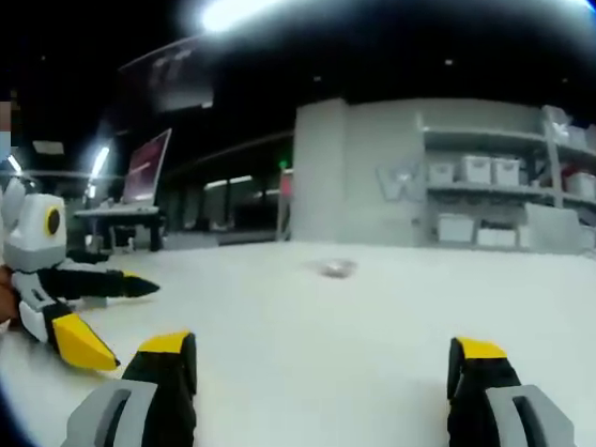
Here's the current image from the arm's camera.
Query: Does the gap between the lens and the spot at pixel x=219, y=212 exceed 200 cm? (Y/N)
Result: Y.
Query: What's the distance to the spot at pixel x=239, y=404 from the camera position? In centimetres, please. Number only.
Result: 9.3
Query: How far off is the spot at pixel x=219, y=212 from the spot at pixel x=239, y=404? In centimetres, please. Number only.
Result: 472.1
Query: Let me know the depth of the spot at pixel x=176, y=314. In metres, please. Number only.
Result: 0.210
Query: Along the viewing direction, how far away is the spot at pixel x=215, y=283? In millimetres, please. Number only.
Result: 350
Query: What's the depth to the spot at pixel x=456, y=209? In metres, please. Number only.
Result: 2.167
